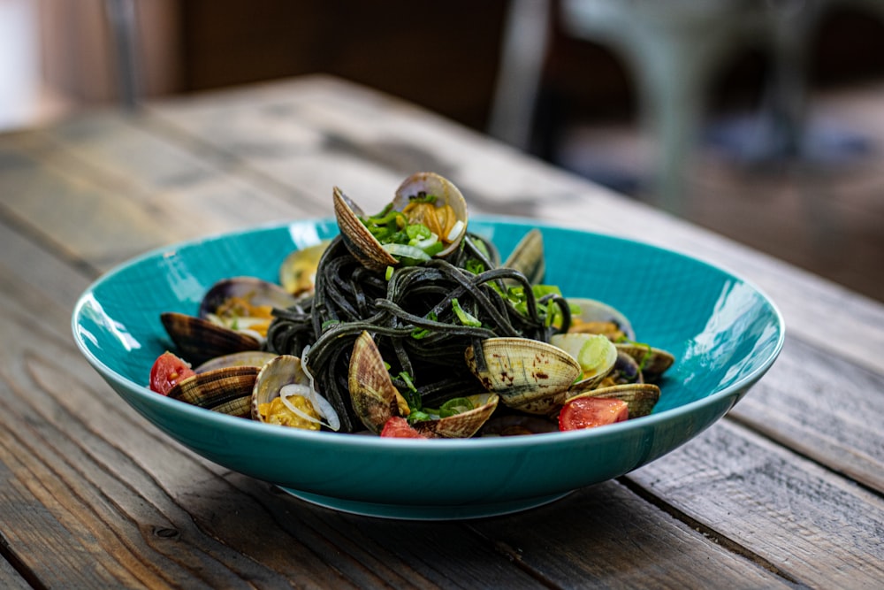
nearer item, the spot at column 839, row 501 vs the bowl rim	The bowl rim.
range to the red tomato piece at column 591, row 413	53.7 cm.
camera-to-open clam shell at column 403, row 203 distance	61.5 cm.
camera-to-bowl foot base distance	53.8 cm.
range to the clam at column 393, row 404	53.0 cm.
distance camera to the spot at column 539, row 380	53.7 cm.
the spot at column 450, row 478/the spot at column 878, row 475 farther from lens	The spot at column 878, row 475.
